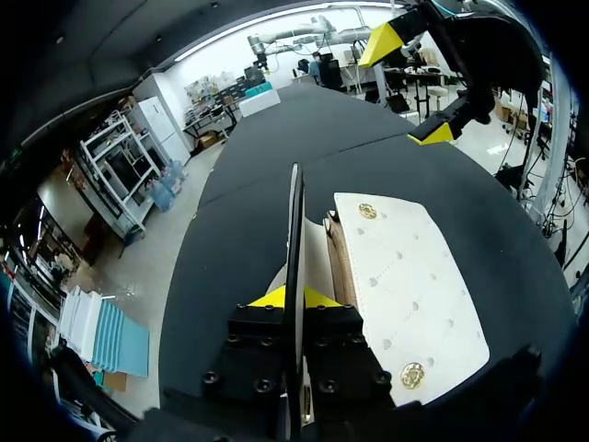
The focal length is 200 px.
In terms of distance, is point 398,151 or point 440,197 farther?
point 398,151

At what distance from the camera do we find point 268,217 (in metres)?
0.367

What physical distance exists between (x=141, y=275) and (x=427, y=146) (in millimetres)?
2775

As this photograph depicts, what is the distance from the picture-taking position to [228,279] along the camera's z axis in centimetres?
29.4

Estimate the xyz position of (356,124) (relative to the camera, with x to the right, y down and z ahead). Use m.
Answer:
(0.198, -0.300, 0.547)

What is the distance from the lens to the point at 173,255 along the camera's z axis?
1.827 meters

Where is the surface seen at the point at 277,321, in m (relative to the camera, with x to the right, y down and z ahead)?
(-0.007, 0.043, 0.074)

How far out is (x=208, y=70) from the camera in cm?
393.9

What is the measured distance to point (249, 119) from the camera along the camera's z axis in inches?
45.48

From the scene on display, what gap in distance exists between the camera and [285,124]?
765mm

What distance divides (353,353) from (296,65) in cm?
585.5

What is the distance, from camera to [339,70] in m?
3.239

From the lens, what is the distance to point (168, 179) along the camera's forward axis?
2820mm

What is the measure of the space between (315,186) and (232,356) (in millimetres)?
353

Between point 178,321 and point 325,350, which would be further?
point 178,321

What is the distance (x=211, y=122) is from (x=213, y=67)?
1.755 meters

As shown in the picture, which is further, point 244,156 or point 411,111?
point 411,111
